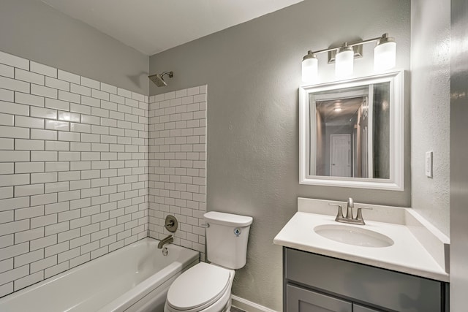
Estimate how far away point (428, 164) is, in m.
0.94
